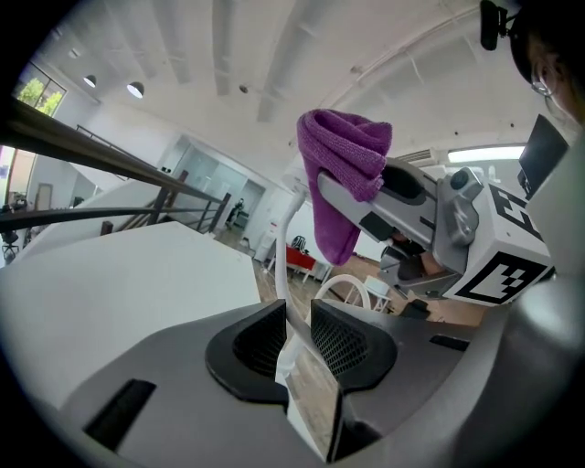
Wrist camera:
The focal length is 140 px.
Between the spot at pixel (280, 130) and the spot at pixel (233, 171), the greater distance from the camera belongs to the spot at pixel (233, 171).
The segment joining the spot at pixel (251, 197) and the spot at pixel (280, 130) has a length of 361 centimeters.
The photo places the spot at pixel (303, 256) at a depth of 403 centimeters.
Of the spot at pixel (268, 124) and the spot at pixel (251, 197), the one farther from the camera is the spot at pixel (251, 197).
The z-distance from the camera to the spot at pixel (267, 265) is 403 centimeters.
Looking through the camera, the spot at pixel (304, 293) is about 351 centimeters away.
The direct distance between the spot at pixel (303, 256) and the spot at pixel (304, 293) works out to 107 centimeters.
